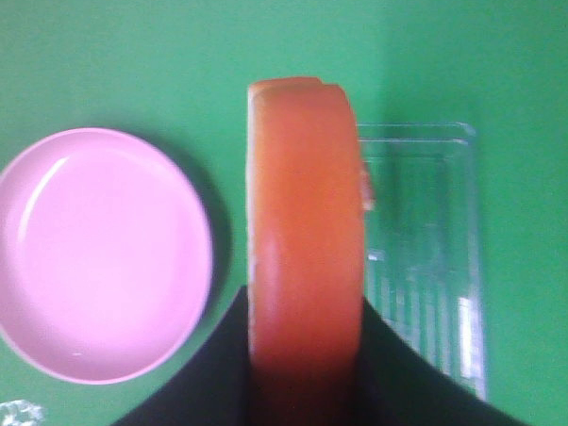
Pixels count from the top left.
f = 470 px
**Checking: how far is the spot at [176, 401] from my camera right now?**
72 millimeters.

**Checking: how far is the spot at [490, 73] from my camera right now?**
368 millimeters.

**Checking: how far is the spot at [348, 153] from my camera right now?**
80 millimeters.

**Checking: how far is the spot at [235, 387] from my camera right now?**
76 millimeters.

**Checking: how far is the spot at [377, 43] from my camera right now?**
384 millimeters.

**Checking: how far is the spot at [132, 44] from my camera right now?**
422 millimeters.

